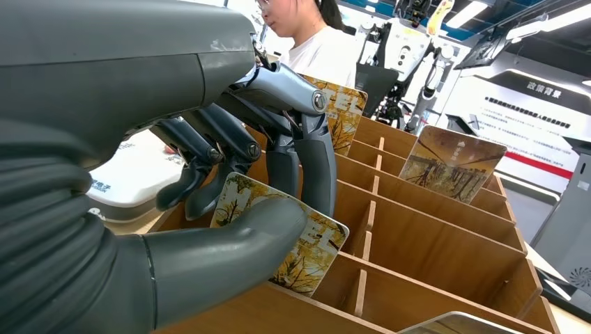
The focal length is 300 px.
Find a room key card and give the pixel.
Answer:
[309,245]

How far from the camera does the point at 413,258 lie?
19.0 cm

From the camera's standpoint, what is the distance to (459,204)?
19.3 cm

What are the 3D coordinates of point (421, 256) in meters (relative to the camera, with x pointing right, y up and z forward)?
(0.080, -0.054, 0.188)

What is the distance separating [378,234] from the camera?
0.19m

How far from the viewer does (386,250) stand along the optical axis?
0.19 m

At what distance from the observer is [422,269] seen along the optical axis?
0.19 meters

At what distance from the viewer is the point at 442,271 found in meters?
0.19

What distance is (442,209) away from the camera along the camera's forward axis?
0.640 ft

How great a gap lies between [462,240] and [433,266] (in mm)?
24

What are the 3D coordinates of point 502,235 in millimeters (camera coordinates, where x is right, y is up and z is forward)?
(135, -42, 194)

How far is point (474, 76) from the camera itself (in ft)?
19.01
